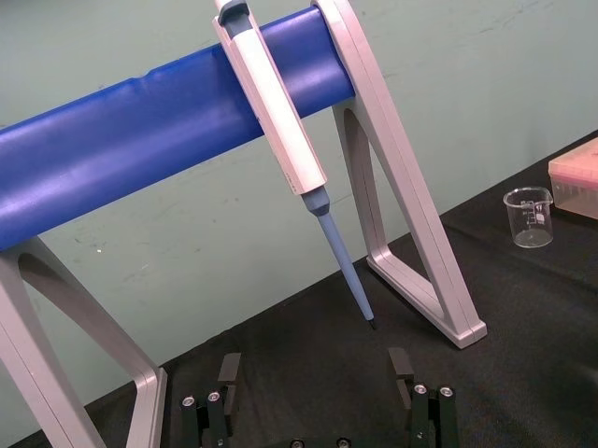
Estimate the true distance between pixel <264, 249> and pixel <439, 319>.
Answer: 441 millimetres.
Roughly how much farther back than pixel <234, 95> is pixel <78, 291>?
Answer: 62 millimetres.
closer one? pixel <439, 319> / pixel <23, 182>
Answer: Pixel <23, 182>.
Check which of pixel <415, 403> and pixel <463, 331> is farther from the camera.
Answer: Pixel <463, 331>.
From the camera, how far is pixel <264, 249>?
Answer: 690 millimetres.
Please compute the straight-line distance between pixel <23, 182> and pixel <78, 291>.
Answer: 114 millimetres.
